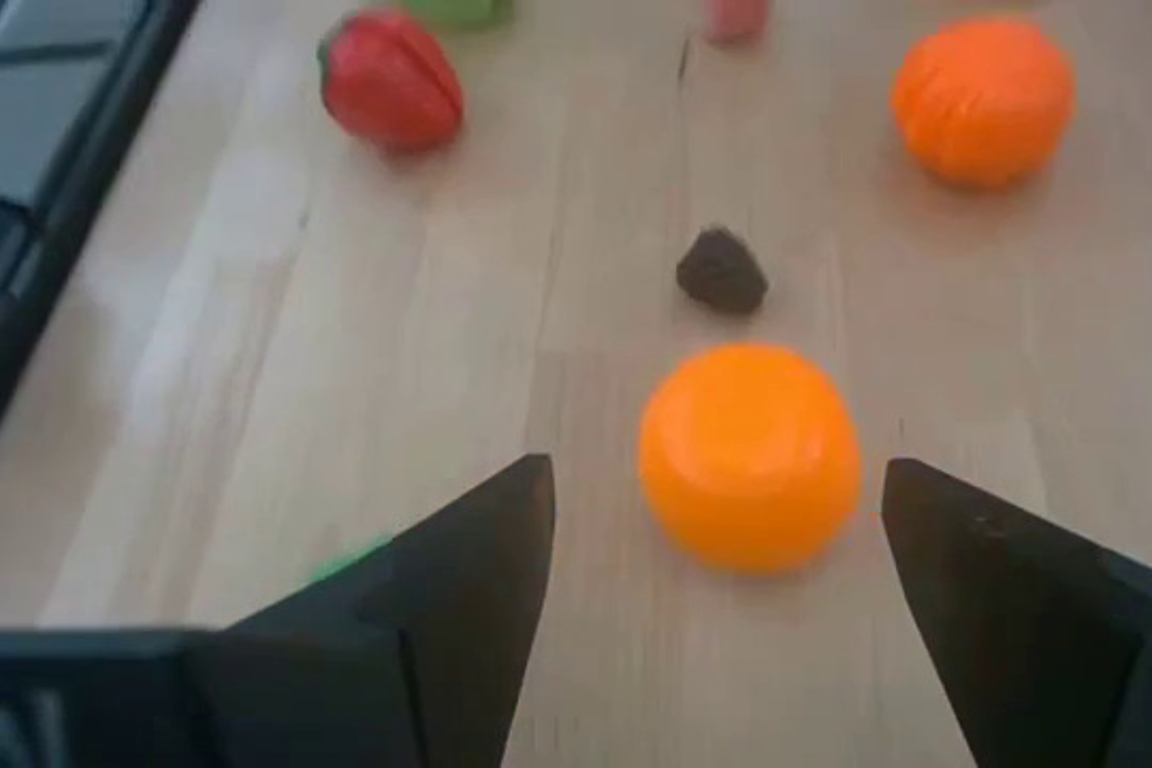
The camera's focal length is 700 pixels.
The span of the orange ball @ (749, 457) from edge to edge is 2.0 in.
Of the orange ball @ (749, 457) and the orange pumpkin @ (982, 97), the more remote from the camera is the orange pumpkin.
